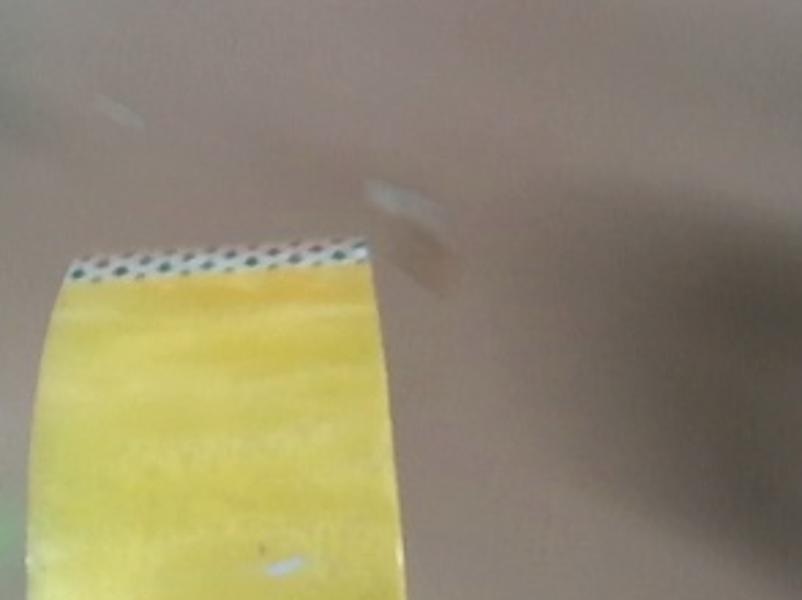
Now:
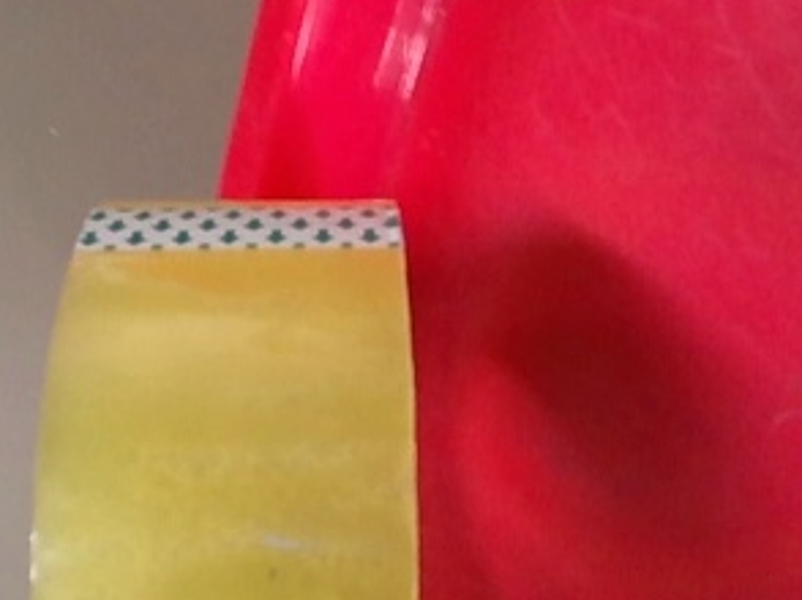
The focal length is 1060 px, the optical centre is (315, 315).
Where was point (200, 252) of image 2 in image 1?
moved
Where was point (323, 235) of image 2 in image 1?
moved
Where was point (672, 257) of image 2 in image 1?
out of view
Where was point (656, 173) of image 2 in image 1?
out of view
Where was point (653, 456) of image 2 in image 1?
out of view
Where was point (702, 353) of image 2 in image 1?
out of view
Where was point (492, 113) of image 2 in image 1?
out of view
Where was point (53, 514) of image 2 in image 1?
moved
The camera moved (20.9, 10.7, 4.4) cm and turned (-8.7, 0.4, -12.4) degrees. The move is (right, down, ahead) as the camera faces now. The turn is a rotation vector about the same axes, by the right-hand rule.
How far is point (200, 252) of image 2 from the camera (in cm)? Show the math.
In image 1: it moved, so can't triangulate
Depth by eye ~ 15.1 cm
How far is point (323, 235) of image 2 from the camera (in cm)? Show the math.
In image 1: it moved, so can't triangulate
Depth by eye ~ 15.5 cm
